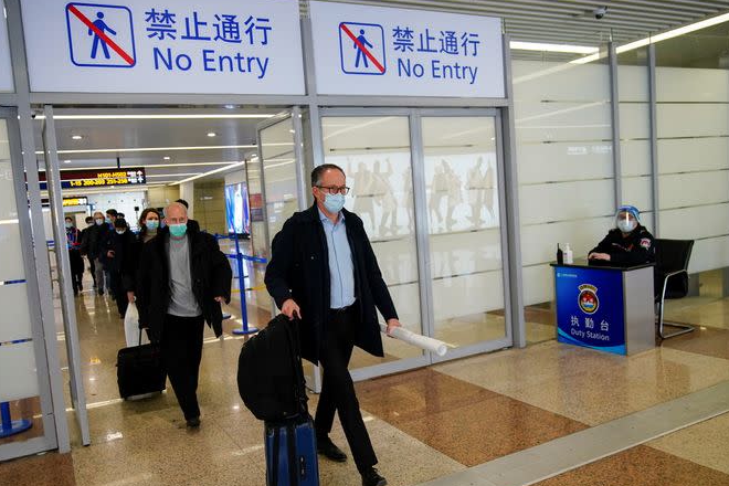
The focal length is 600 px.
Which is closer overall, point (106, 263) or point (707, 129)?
point (707, 129)

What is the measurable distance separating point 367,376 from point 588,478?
233cm

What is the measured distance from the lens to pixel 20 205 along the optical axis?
3.78 meters

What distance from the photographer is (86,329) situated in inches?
324

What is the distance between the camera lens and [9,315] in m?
3.81

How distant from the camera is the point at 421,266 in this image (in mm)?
5409

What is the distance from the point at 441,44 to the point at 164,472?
4011mm

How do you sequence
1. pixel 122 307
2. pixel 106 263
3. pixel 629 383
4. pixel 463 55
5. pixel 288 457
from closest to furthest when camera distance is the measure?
pixel 288 457 < pixel 629 383 < pixel 463 55 < pixel 122 307 < pixel 106 263

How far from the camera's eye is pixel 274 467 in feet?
9.08

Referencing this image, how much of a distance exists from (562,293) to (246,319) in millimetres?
3694

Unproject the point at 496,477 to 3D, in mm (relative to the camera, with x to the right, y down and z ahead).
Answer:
(698, 1244, 3166)

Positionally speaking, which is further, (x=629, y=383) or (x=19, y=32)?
(x=629, y=383)

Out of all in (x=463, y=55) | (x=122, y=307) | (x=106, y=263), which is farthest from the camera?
(x=106, y=263)

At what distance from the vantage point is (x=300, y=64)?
15.4ft

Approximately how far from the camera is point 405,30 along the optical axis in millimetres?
5109

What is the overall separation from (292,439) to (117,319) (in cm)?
702

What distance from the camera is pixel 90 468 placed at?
3.59 meters

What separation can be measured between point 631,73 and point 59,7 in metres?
5.98

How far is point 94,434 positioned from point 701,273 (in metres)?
7.20

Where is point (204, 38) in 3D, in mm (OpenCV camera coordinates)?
(-1128, -1444, 4261)

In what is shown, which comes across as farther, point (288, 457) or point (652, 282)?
point (652, 282)

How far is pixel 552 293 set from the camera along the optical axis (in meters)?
6.56

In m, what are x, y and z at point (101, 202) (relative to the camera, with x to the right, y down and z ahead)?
(-11.92, -1.82, 26.90)
